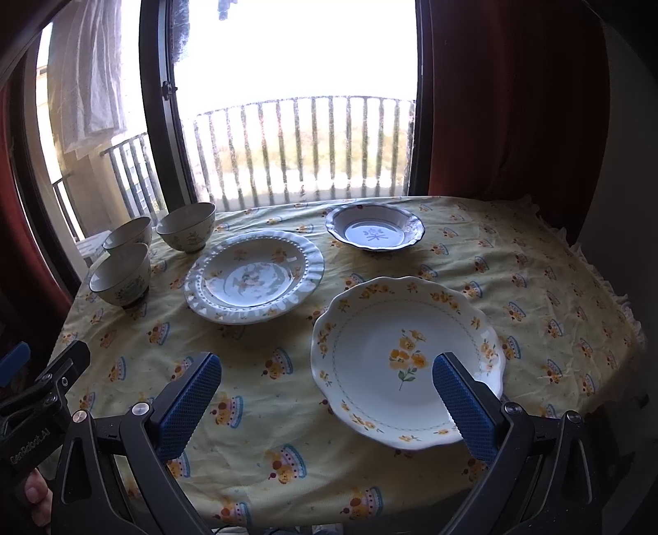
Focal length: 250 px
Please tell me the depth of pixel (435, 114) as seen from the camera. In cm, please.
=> 49.4 centimeters.
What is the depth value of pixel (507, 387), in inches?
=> 8.8 inches.
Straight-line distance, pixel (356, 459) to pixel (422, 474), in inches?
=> 2.6 inches.
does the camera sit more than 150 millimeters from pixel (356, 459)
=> Yep.
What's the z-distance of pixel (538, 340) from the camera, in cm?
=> 26.5 centimeters.
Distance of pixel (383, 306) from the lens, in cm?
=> 31.2 centimeters.
